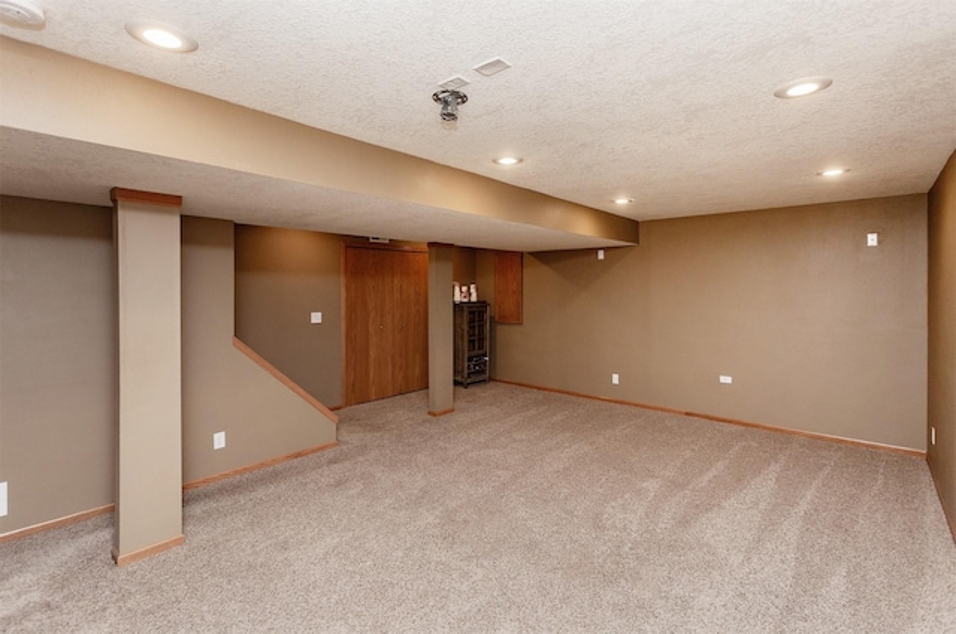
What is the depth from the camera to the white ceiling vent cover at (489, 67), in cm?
178.5
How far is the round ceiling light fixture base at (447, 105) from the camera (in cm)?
206.2
